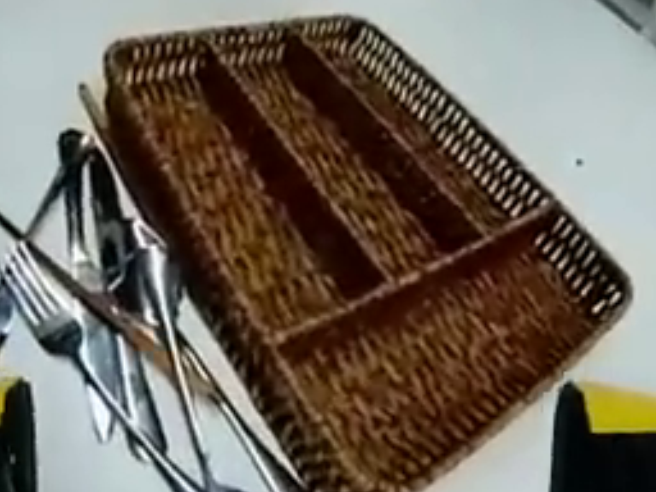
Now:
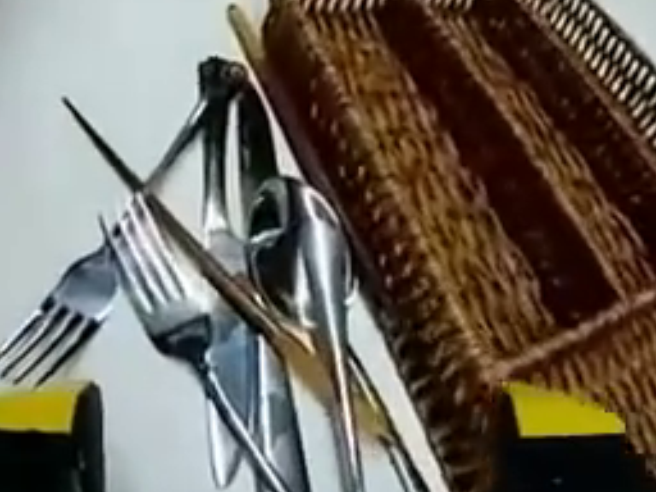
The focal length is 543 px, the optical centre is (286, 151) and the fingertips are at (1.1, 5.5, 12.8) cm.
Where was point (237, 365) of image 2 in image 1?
[103, 355]
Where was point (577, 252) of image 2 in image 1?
[351, 249]
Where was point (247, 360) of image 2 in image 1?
[110, 351]
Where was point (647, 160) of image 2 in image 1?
[424, 169]
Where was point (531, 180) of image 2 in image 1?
[315, 199]
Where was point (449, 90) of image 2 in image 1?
[254, 135]
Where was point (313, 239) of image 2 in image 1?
[150, 262]
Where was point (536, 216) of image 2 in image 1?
[323, 226]
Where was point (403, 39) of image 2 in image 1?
[218, 97]
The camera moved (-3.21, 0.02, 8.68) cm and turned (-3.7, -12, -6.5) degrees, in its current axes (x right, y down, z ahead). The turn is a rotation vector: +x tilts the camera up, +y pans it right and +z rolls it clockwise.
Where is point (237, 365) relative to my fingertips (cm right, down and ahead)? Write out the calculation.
In image 1: (103, 355)
Lens distortion: too large to triangulate
Depth ≈ 19.9 cm
Right of the camera ≈ -1.9 cm
Down from the camera ≈ 8.3 cm
Offset = (right, down, depth) − fingertips = (-1.9, 8.3, 19.9) − (1.1, 5.5, 12.8) = (-3.0, 2.8, 7.1) cm
Between the fingers? no
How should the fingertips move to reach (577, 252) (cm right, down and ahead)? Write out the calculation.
In image 1: (351, 249)
Lens distortion: too large to triangulate
Depth ≈ 21.5 cm
Right of the camera ≈ 13.0 cm
Down from the camera ≈ 4.5 cm
Offset = (right, down, depth) − fingertips = (13.0, 4.5, 21.5) − (1.1, 5.5, 12.8) = (11.9, -1.0, 8.7) cm
Between the fingers? no
